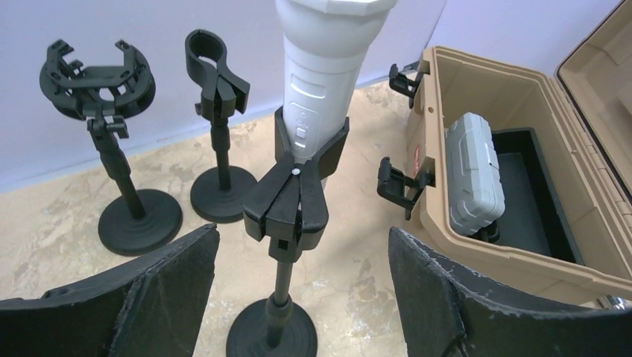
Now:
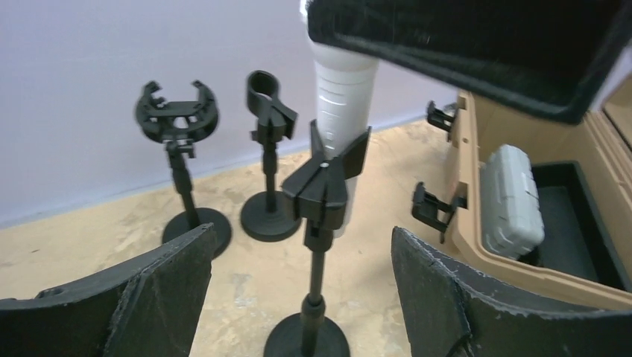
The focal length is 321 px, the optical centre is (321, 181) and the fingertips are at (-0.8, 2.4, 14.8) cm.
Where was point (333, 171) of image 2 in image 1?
[307, 180]
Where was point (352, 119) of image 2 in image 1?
[330, 114]
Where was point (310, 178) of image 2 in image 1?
[279, 190]
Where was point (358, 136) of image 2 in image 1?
[336, 133]
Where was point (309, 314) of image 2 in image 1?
[275, 315]
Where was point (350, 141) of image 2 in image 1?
[326, 140]
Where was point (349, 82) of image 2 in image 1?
[330, 70]
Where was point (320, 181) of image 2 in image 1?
[291, 195]
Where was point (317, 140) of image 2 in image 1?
[285, 137]
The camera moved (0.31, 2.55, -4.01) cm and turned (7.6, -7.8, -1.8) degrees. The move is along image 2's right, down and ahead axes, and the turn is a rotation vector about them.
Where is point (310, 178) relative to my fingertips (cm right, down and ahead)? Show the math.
In image 1: (279, 190)
Lens distortion: small
With the camera's turn undone = (279, 190) rotated by (-7.6, 7.8, 1.8) degrees = (322, 232)
Shift in y = 232 - 178 = 54 px
Pixels from centre = 232 - 181 = 51 px
Depth = (focal length × move down - pixels from centre × move ahead) / shift = (321 × 2.55 - 51 × (-4.01)) / 54 = (818.55 - (-204.51)) / 54 = 1023.06 / 54 = 18.9 cm
Right of the camera = (x - centre x) × depth / focal length = (310 - 321) × 18.9 / 321 = -0.6 cm
Down from the camera = (y - centre y) × depth / focal length = (178 - 181) × 18.9 / 321 = -0.2 cm
From the fingertips = (right, down, depth) - fingertips = (-0.6, -0.2, 18.9) - (-0.8, 2.4, 14.8) = (0.2, -2.6, 4.1) cm
Is that point where the fingertips would close? no
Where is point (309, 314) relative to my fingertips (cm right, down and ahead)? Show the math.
In image 1: (275, 315)
Lens distortion: small
With the camera's turn undone = (275, 315) rotated by (-7.6, 7.8, 1.8) degrees = (312, 365)
Shift in y = 365 - 314 = 51 px
Pixels from centre = 365 - 181 = 184 px
Depth = (focal length × move down - pixels from centre × move ahead) / shift = (321 × 2.55 - 184 × (-4.01)) / 51 = (818.55 - (-737.84)) / 51 = 1556.39 / 51 = 30.5 cm
Right of the camera = (x - centre x) × depth / focal length = (309 - 321) × 30.5 / 321 = -1.1 cm
Down from the camera = (y - centre y) × depth / focal length = (314 - 181) × 30.5 / 321 = 12.6 cm
From the fingertips = (right, down, depth) - fingertips = (-1.1, 12.6, 30.5) - (-0.8, 2.4, 14.8) = (-0.3, 10.2, 15.7) cm
Is that point where the fingertips would close? no
